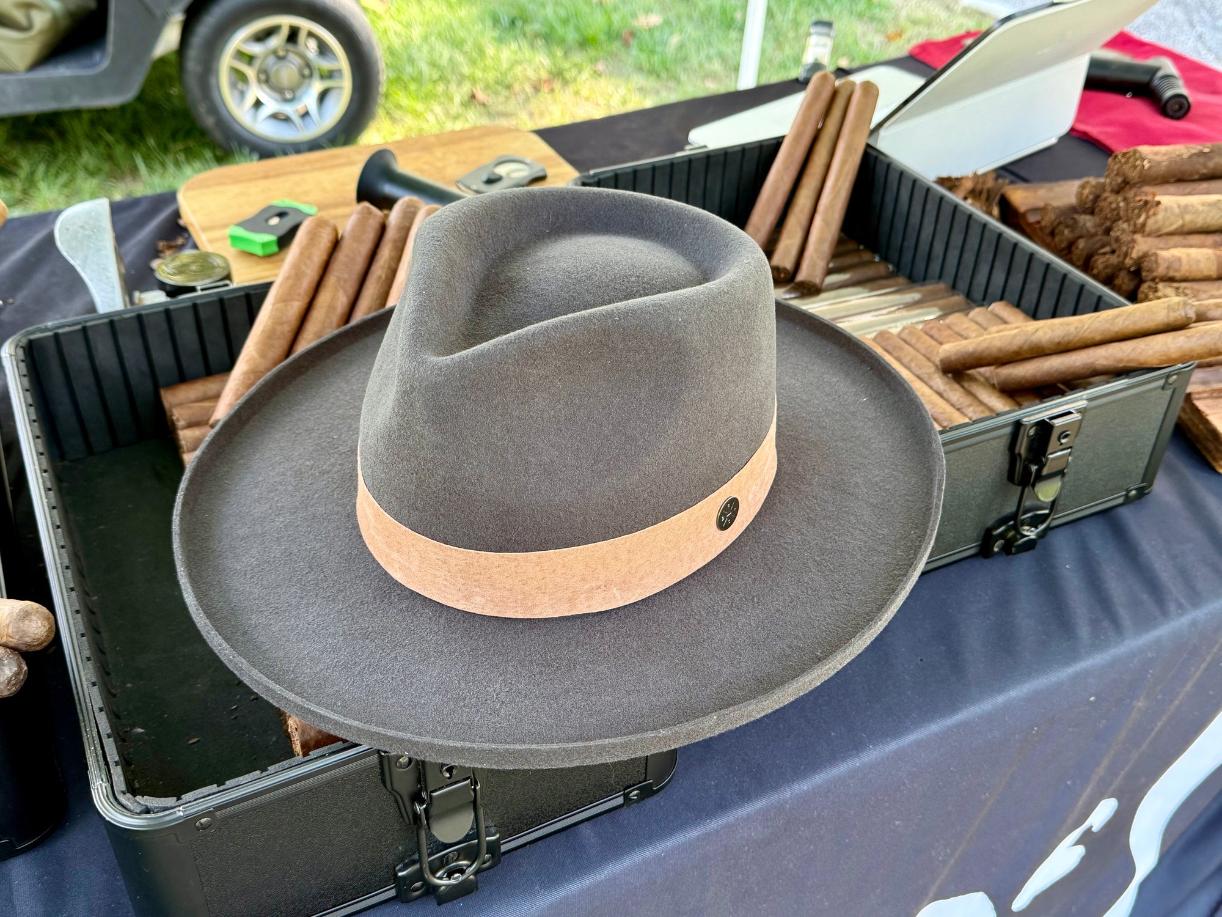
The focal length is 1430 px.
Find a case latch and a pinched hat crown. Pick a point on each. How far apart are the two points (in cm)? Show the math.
Case latch: at (443, 823), depth ≈ 59.8 cm
Pinched hat crown: at (569, 401), depth ≈ 55.5 cm
Gap in the image plane ≈ 18.2 cm
Depth gap = 59.8 − 55.5 = 4.3 cm
Straight-line distance = √(gap in the image plane² + depth gap²) = √(18.2² + 4.3²) = 18.7 cm
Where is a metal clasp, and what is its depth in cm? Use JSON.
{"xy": [1034, 480], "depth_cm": 74.6}
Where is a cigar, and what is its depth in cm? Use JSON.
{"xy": [1064, 335], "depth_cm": 80.0}
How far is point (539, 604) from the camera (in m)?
0.582
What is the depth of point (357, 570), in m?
0.607
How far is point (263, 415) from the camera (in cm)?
68.3
